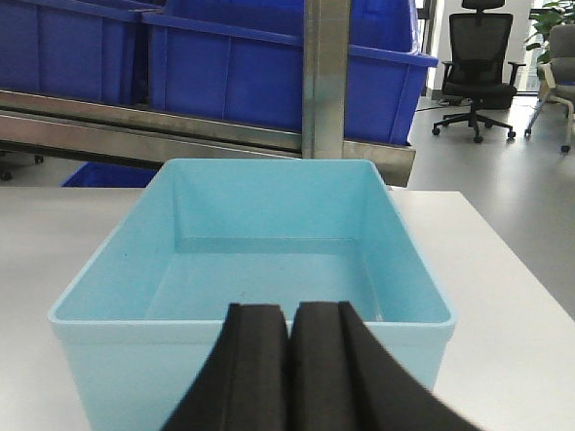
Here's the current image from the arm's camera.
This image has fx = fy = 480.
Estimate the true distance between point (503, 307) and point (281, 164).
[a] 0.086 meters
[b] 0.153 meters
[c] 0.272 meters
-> [c]
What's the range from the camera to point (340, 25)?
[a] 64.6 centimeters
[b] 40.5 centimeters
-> [a]
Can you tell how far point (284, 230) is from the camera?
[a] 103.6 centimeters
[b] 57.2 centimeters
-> [b]
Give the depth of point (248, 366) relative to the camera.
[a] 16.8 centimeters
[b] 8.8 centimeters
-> [b]
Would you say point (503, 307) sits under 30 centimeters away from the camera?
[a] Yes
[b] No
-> [b]
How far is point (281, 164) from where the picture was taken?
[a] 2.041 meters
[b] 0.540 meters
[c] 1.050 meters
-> [b]
